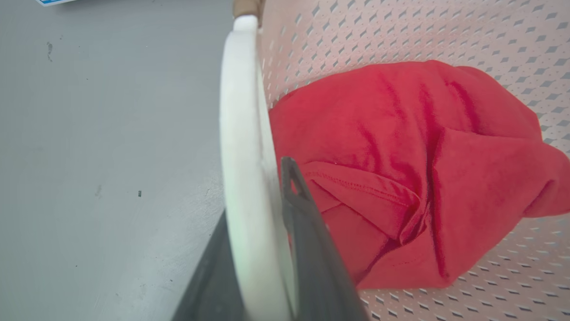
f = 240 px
Could you tell me how far apart the surface at x=340, y=143 and the surface at x=383, y=154 really are, in centimeters? Roughly is fine. Format: JSON
Answer:
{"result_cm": 4}
please estimate depth for the surface at x=455, y=186
Measure in centimeters. Roughly is fine. Format: JSON
Answer:
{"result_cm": 22}
What's the camera's distance to the surface at x=410, y=110, in centimeters? Roughly is fine. Format: JSON
Answer:
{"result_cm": 23}
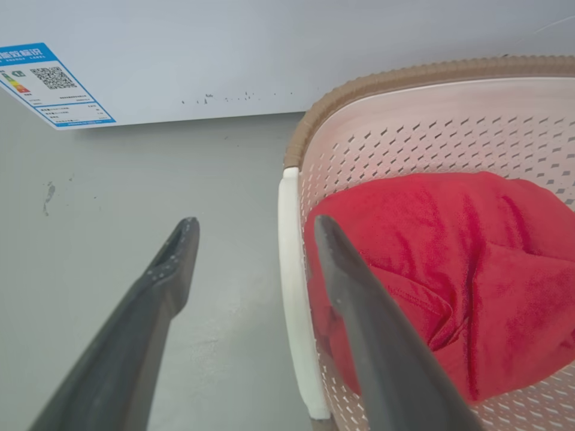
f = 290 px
Could you tell me how far apart the surface at x=153, y=231 and the surface at x=472, y=228 really are, in centimeters? Roughly is fine. Format: JSON
Answer:
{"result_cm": 29}
please estimate depth for the surface at x=536, y=344
Measure in centimeters. Roughly is fine. Format: JSON
Answer:
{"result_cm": 23}
What's the camera's distance to the surface at x=562, y=307, in centimeters? Roughly is fine. Format: JSON
Answer:
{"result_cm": 23}
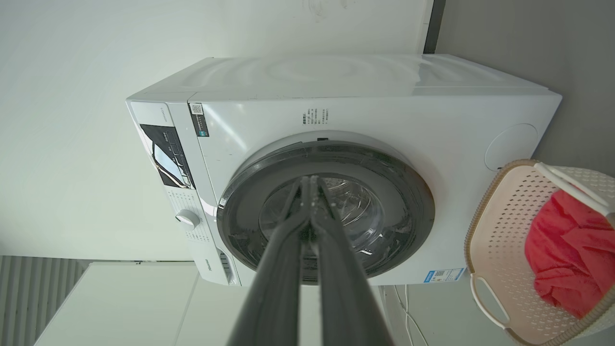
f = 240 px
Could you tell me how far apart the surface at x=410, y=308 and the basket seen at x=500, y=231 really are, in centimeters? Roughly is fine. Format: JSON
Answer:
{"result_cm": 86}
please estimate depth for the surface at x=410, y=308
Measure in centimeters. Roughly is fine. Format: JSON
Answer:
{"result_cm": 118}
What's the camera's distance to the surface at x=557, y=35, in centimeters? Roughly is fine. Format: JSON
Answer:
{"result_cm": 44}
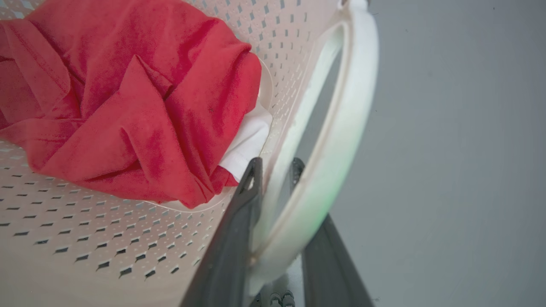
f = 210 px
Could you tell me how far apart the surface at x=437, y=238 and the surface at x=397, y=199 really are, in centimeters? Roughly is fine. Format: JSON
Answer:
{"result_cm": 10}
please estimate depth for the surface at x=442, y=211
Measure in centimeters. Roughly is fine. Format: JSON
Answer:
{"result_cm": 37}
What's the camera's distance to the surface at x=446, y=95, in centimeters? Roughly is fine. Format: JSON
Answer:
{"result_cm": 39}
